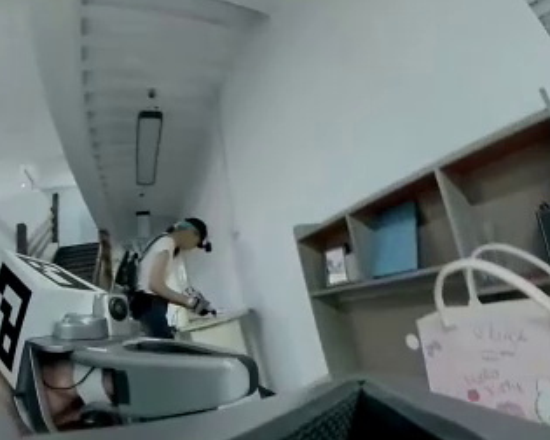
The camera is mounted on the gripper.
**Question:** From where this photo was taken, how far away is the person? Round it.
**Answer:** Approximately 1.7 m.

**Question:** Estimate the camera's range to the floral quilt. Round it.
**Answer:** This image doesn't seem to have a floral quilt in it.

